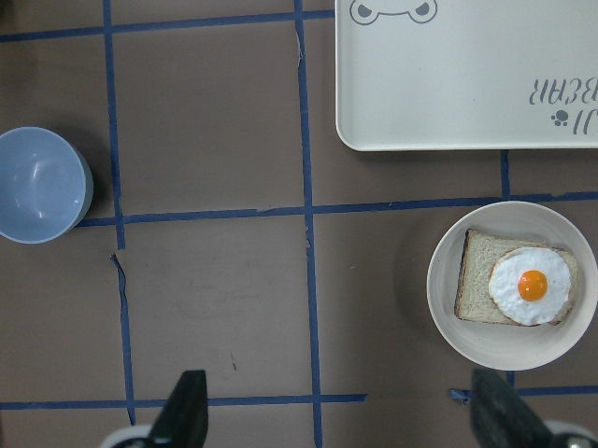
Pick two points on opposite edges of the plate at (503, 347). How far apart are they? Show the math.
Physical size: about 20.0 cm
Edge pixels: (512, 202), (512, 370)
Size in pixels = 370 - 202 = 168 px
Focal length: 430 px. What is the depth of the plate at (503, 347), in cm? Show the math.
Depth = focal length * physical size / size in pixels = 430 * 20.0 / 168 = 51.2 cm
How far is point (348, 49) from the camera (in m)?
0.525
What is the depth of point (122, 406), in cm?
56.0
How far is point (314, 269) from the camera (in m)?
0.541
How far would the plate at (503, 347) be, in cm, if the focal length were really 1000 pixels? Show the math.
Depth = focal length * physical size / size in pixels = 1000 * 20.0 / 168 = 119.0 cm
